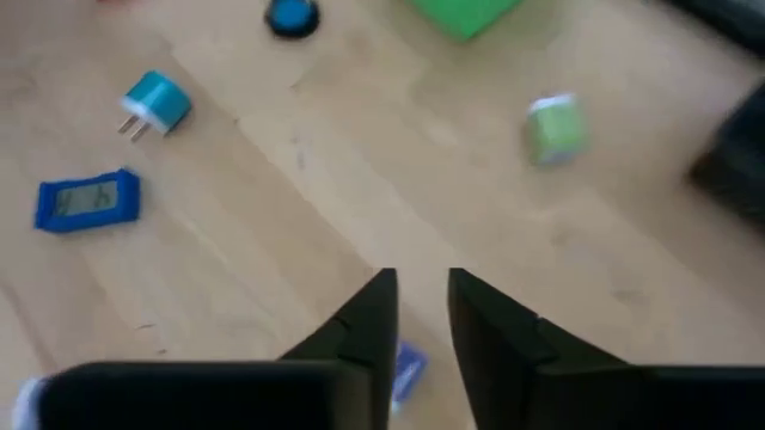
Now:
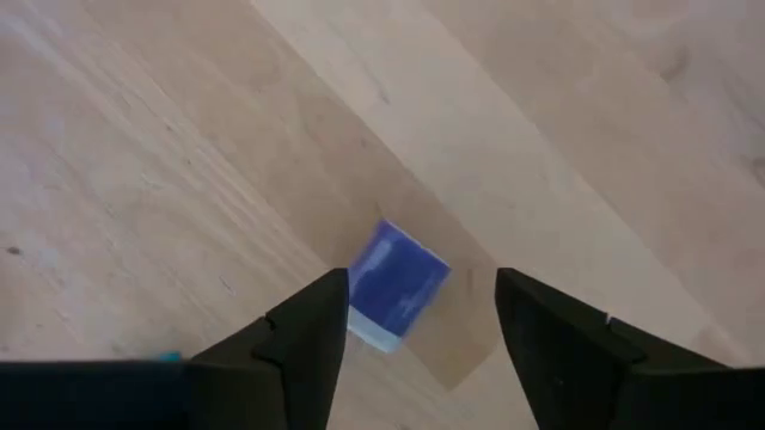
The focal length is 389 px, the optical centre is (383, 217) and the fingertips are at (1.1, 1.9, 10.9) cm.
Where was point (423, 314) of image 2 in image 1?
[415, 387]
